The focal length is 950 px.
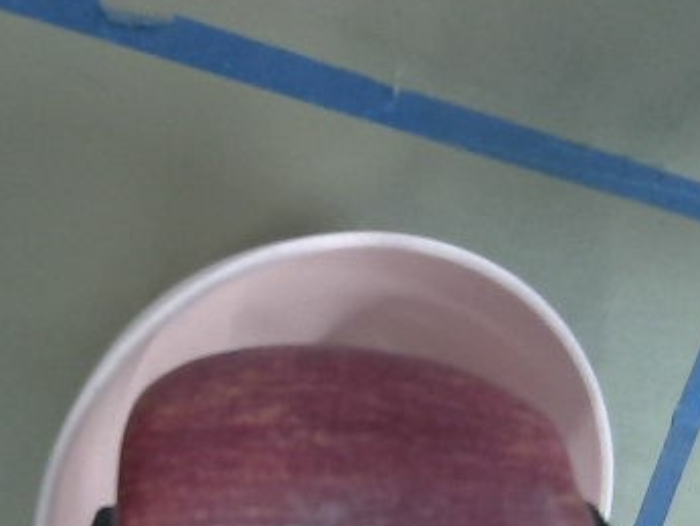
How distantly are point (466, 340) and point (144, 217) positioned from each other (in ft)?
0.28

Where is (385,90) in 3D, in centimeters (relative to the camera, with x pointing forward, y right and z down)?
(23.2, 0.8, -4.1)

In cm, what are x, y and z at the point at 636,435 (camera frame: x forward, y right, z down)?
(27.5, 8.2, 5.0)

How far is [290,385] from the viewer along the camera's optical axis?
14.6cm

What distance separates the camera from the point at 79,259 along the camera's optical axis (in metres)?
0.21

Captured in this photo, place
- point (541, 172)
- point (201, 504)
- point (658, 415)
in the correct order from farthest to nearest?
point (658, 415) > point (541, 172) > point (201, 504)

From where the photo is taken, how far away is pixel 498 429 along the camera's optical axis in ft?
0.47

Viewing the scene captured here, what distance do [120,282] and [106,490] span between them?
0.05m

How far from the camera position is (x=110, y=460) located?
0.20m

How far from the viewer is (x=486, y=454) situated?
13.8 cm

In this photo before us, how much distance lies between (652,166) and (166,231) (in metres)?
0.13

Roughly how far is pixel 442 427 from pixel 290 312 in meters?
0.08

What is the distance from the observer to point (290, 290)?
0.21 m

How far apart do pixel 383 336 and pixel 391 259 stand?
0.060 ft

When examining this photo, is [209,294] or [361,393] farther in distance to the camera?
[209,294]

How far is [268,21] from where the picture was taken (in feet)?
0.72

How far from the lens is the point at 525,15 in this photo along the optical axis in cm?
24.0

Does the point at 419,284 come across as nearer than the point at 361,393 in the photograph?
No

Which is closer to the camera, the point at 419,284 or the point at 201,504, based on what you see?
the point at 201,504

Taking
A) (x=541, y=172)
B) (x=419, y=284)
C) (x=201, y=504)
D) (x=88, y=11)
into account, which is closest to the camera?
(x=201, y=504)

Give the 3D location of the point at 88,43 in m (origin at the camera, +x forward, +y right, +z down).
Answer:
(0.207, -0.057, -0.048)

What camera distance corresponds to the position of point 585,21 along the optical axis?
0.25 meters
